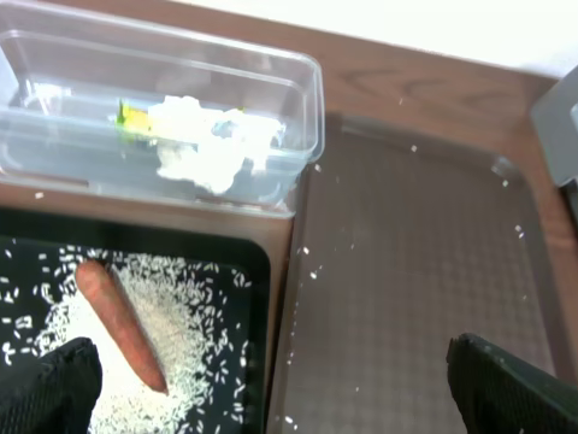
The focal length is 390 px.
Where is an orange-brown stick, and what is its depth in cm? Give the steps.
Location: (106, 299)
Edge pixels: (82, 263), (167, 390)
Apparent size = sqrt((167 - 82)^2 + (390 - 263)^2) = 153 px
True size: about 12.4 cm
Depth = focal length * true size / apparent size = 390 * 12.4 / 153 = 31.6 cm
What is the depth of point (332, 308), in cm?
37.4
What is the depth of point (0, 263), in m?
0.33
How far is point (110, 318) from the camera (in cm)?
30.5
